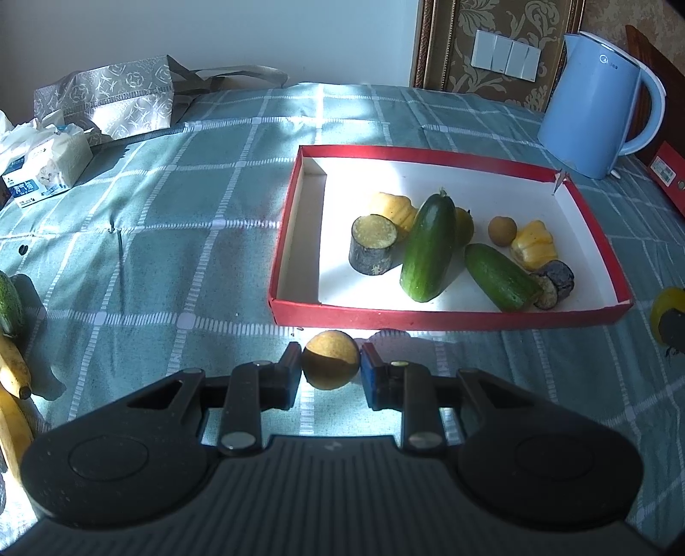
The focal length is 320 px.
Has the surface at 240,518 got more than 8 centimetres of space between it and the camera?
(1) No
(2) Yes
(1) No
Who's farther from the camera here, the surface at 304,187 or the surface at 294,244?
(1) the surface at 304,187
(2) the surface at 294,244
(1) the surface at 304,187
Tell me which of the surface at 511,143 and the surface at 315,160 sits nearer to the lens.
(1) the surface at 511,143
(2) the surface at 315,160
(2) the surface at 315,160
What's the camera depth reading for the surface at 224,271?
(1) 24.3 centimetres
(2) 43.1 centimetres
(1) 24.3 centimetres
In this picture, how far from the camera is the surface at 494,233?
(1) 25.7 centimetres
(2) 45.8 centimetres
(1) 25.7 centimetres
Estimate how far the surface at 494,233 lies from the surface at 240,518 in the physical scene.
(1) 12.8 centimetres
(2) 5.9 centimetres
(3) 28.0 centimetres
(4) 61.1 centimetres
(3) 28.0 centimetres
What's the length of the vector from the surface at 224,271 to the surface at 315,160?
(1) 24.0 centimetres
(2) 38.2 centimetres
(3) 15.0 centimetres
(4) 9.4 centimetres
(3) 15.0 centimetres
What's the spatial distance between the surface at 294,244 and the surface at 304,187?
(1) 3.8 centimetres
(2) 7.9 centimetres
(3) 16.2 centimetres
(2) 7.9 centimetres
